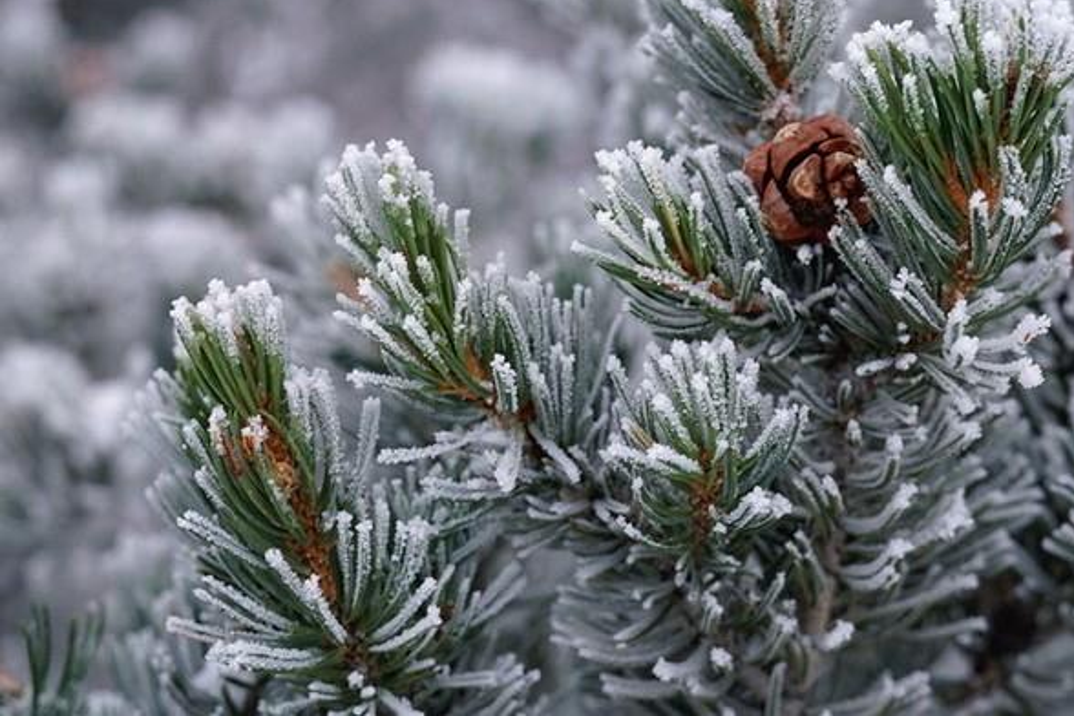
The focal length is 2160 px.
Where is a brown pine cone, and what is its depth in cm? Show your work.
Pixel: (808, 178)
Opposite edges: (780, 242), (833, 115)
Apparent size = sqrt((833 - 780)**2 + (242 - 115)**2) = 138 px
Physical size ~ 3.2 cm
Depth = focal length * physical size / apparent size = 2160 * 3.2 / 138 = 50.1 cm
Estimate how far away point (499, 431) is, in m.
0.512
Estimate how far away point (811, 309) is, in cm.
51.5
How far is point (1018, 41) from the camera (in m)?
0.466
